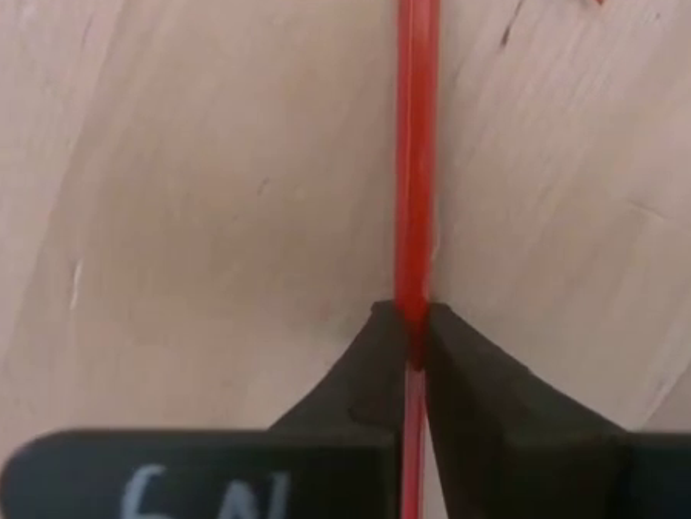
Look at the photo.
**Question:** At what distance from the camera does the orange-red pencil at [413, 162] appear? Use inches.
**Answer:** 3.5 inches

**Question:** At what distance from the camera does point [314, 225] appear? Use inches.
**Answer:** 3.7 inches

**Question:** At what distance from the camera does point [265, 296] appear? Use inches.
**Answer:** 3.9 inches

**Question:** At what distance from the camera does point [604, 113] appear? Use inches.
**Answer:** 3.4 inches

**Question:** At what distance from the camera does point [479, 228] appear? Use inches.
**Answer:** 3.7 inches

